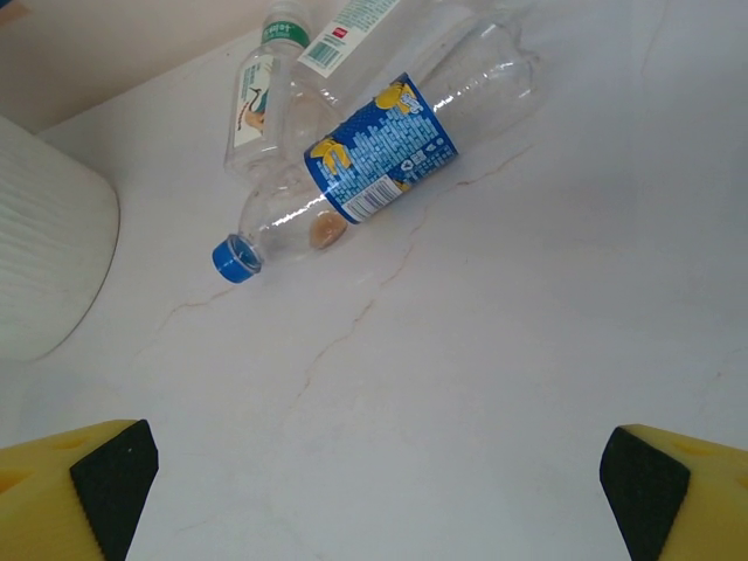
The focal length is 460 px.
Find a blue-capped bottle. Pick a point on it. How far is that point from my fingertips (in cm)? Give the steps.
Where the fingertips would meet: at (378, 444), depth ~ 9.4 cm
Blue-capped bottle: at (469, 90), depth ~ 25.8 cm
Forward = object depth - fingertip depth = 25.8 - 9.4 = 16.4 cm
Right of the fingertips ~ 5.4 cm
Down from the fingertips ~ -14.1 cm
Distance = sqrt(forward**2 + right**2 + down**2) = sqrt(16.4**2 + 5.4**2 + (-14.1)**2) = 22.3 cm
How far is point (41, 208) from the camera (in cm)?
39.6
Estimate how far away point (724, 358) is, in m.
0.20
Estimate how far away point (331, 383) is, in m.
0.29
